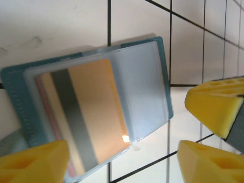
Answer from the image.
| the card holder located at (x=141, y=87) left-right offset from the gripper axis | right: 1.9 centimeters |
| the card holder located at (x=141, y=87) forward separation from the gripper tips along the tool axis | 7.4 centimeters |
